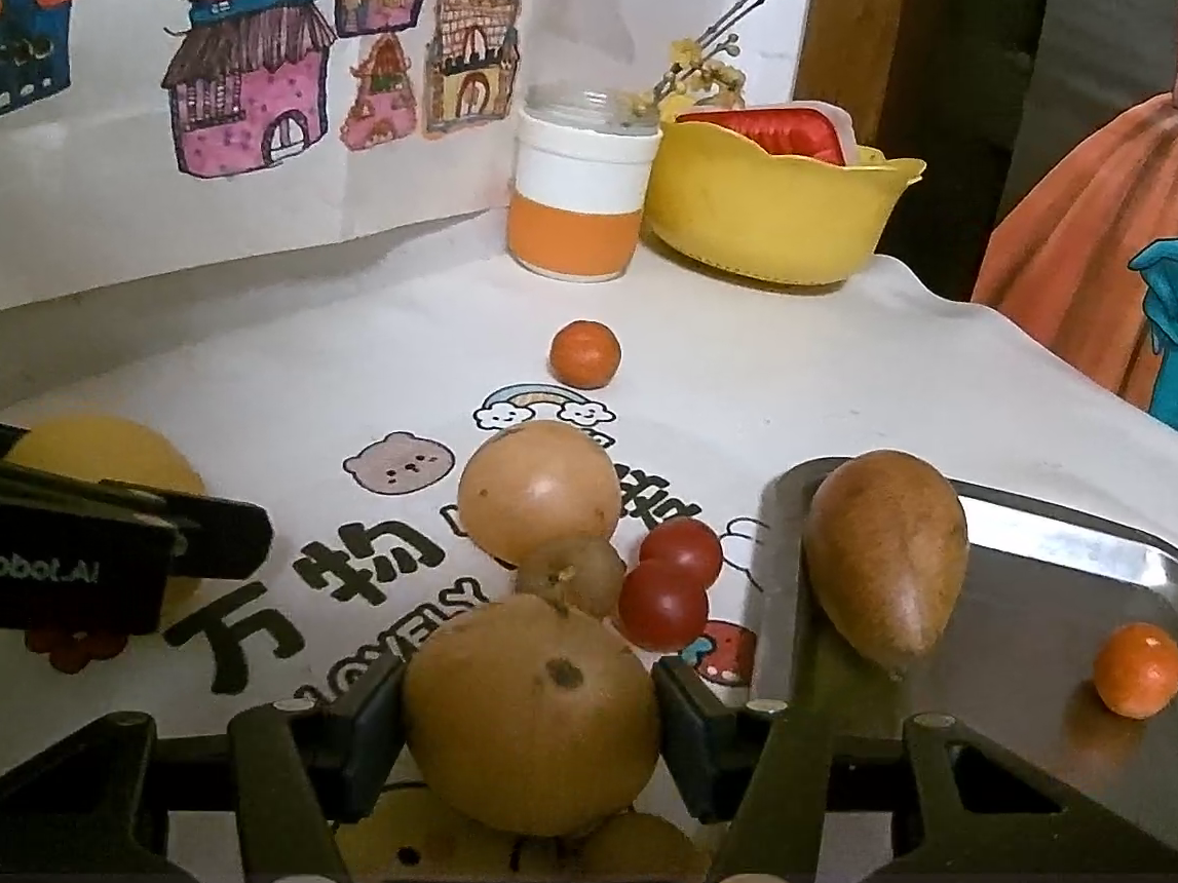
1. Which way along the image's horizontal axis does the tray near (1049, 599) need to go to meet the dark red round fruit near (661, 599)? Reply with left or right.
left
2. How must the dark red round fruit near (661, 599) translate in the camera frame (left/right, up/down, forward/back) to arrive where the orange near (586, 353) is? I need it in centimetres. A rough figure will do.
1 to the left, 9 up and 12 forward
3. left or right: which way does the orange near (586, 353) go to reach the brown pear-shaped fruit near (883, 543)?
right
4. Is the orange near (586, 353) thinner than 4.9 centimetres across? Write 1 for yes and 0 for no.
1
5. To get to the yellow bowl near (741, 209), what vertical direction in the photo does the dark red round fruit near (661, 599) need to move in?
up
